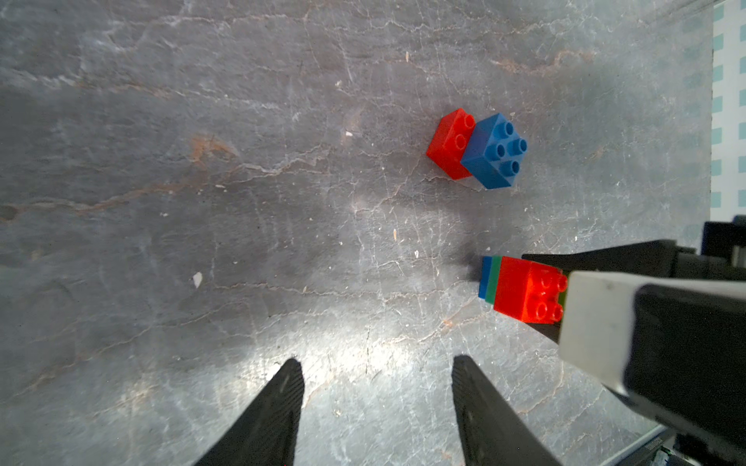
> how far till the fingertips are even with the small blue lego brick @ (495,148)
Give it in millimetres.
97 millimetres forward.
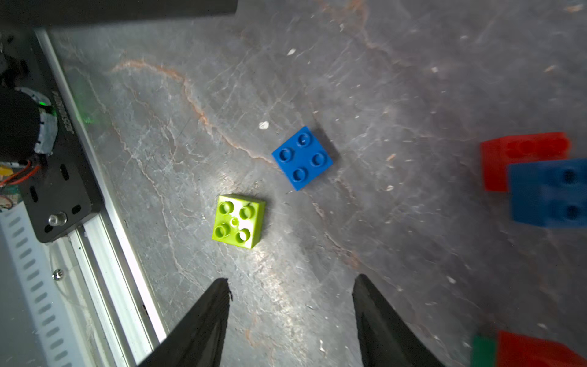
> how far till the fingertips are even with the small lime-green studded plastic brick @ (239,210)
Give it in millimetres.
59 millimetres forward.
